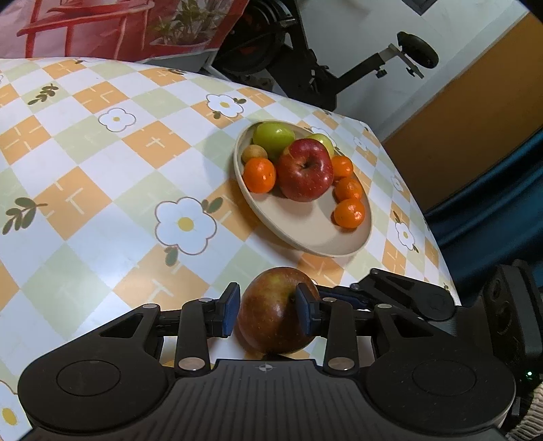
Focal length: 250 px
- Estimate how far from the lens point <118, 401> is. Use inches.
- 1.6 in
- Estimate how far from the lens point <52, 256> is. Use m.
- 0.139 m
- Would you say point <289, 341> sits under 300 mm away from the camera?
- yes
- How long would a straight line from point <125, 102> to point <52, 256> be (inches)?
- 7.8 in
